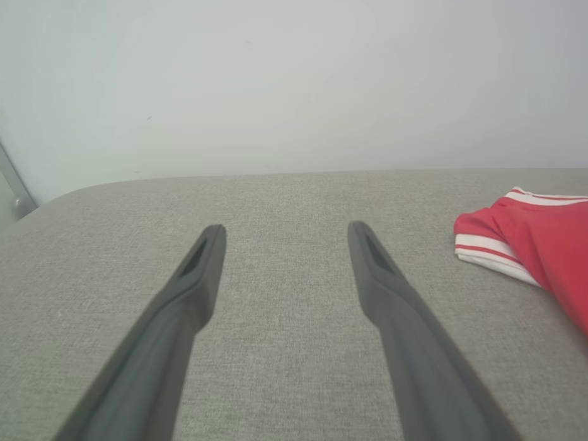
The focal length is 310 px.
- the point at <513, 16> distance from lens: 44.9 centimeters.
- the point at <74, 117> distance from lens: 58.4 centimeters.
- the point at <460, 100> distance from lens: 52.4 centimeters.
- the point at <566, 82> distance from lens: 49.4 centimeters.
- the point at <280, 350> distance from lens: 19.6 centimeters.
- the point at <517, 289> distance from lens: 21.9 centimeters.
